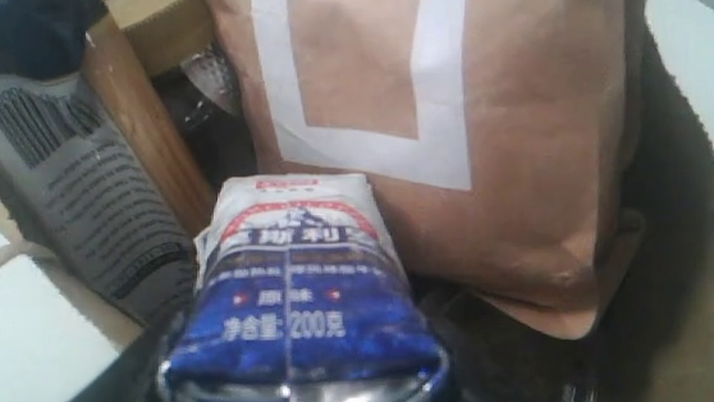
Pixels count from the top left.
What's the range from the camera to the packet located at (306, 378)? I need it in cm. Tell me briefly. The camera sees the packet located at (306, 378) at a depth of 8.7 cm.
